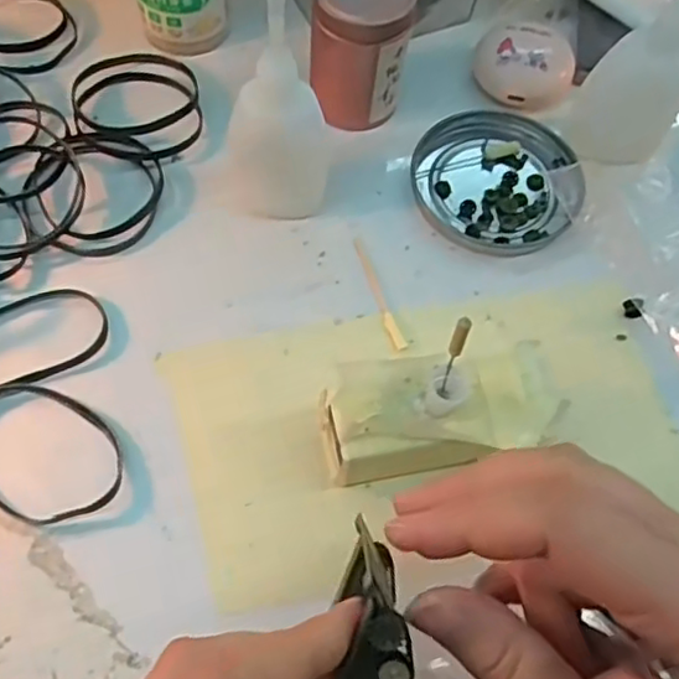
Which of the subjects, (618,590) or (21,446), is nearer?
(618,590)

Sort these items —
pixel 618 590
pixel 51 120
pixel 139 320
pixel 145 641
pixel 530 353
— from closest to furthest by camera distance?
pixel 618 590 < pixel 145 641 < pixel 530 353 < pixel 139 320 < pixel 51 120

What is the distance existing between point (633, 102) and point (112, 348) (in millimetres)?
254

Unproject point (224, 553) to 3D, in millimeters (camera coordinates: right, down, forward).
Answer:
(-42, 79, 272)

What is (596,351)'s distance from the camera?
322mm

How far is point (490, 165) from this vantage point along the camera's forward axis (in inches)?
14.34

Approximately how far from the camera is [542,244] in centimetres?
34.1

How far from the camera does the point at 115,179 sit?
34.7cm

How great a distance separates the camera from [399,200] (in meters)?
0.35

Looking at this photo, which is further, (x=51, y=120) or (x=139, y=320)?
(x=51, y=120)

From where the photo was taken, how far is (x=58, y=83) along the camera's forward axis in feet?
1.22

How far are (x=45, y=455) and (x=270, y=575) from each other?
0.10m

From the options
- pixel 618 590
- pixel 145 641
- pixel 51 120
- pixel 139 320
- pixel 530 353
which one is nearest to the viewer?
pixel 618 590

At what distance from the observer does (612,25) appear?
0.39 m

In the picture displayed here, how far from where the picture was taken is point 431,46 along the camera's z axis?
16.08 inches

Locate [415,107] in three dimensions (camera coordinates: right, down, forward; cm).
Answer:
(3.8, -11.7, 37.4)

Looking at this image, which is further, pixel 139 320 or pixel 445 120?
pixel 445 120

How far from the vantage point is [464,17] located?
15.93 inches

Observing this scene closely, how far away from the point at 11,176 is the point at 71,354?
4.01 inches

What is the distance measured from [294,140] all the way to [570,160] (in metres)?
0.14

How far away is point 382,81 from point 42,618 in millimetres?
265

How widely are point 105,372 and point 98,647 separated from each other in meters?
0.10

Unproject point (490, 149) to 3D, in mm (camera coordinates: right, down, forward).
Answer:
(74, -93, 368)
